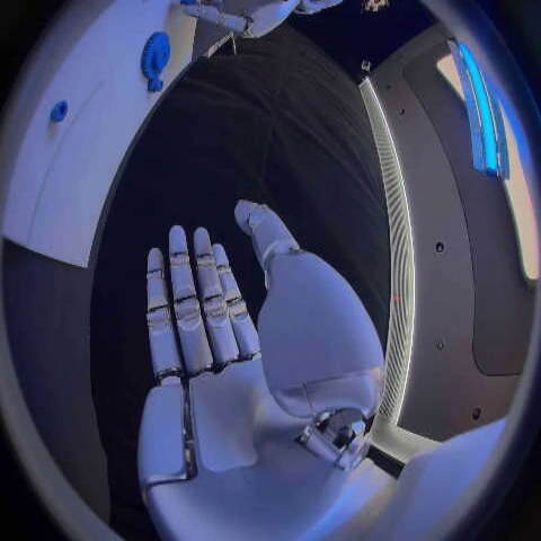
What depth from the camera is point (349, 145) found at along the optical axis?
1104 mm

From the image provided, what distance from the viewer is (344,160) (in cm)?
103.8
